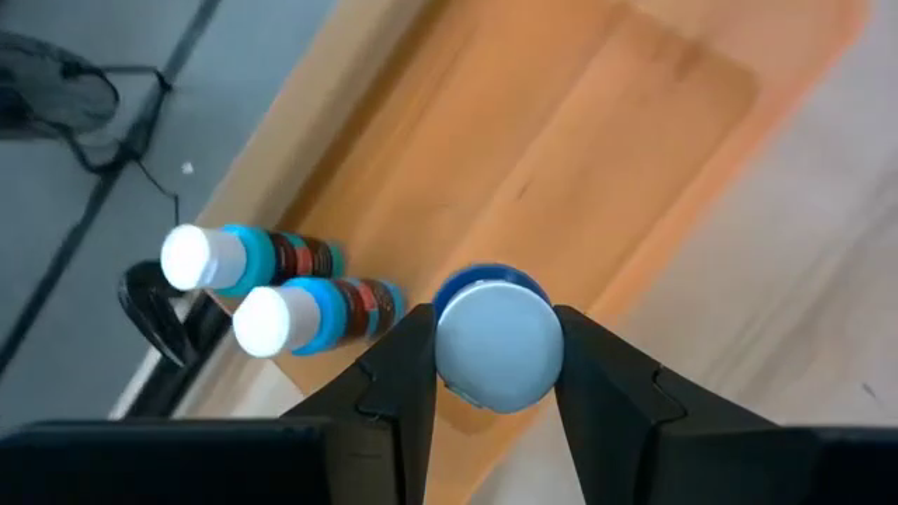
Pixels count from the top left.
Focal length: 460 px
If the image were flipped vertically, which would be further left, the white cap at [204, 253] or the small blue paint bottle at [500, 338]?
the white cap
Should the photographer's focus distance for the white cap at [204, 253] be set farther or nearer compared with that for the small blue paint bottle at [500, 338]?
farther
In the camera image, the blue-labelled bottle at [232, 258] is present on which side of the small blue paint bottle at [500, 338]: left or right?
left
